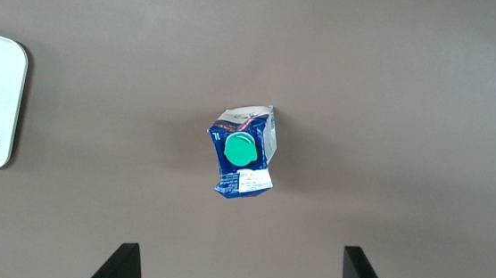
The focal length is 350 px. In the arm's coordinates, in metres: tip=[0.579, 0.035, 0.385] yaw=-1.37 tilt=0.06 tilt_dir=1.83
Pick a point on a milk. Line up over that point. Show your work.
Milk: pixel (241, 154)
Spot straight below the gripper: (267, 165)
Gap right in the picture ~ -0.025 m
Gap up in the picture ~ 0.011 m
Picture right, in the arm's axes = (cos(yaw), sin(yaw)) = (cos(-1.37), sin(-1.37)) = (0.199, -0.980)
Picture up, in the arm's axes = (-sin(yaw), cos(yaw)) = (0.980, 0.199)
Move = gap right * picture right + gap up * picture up = -0.025 * (0.199, -0.980) + 0.011 * (0.980, 0.199) = (0.006, 0.027) m
New position = tip + move = (0.579, 0.035) + (0.006, 0.027) = (0.585, 0.062) m
Length of the move = sqrt(0.006**2 + 0.027**2) = 0.028 m
Lined up before moving (within 0.02 m)? 0.028 >= 0.02, so no
